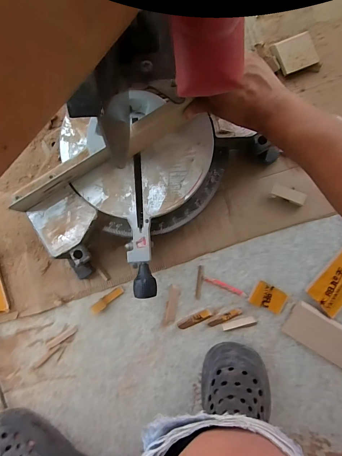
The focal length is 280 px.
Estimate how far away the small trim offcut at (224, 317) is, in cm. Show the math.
Opposite edges: (207, 323), (242, 312)
Actual span ≈ 7.3 cm
Apparent span = √((242 - 207)² + (323 - 312)²) = 37 px
Distance = focal length · actual span / apparent span = 280 · 7.3 / 37 = 55.2 cm
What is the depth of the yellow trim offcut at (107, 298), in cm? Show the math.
Opposite edges: (92, 312), (122, 287)
Actual span ≈ 7.7 cm
Apparent span = √((122 - 92)² + (312 - 287)²) = 39 px
Distance = focal length · actual span / apparent span = 280 · 7.7 / 39 = 55.3 cm
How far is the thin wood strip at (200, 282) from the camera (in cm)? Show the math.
Opposite edges: (201, 265), (198, 299)
Actual span ≈ 6.9 cm
Apparent span = √((201 - 198)² + (299 - 265)²) = 34 px
Distance = focal length · actual span / apparent span = 280 · 6.9 / 34 = 56.8 cm
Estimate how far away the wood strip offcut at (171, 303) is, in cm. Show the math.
Opposite edges: (175, 285), (167, 326)
Actual span ≈ 8.2 cm
Apparent span = √((175 - 167)² + (326 - 285)²) = 42 px
Distance = focal length · actual span / apparent span = 280 · 8.2 / 42 = 54.7 cm
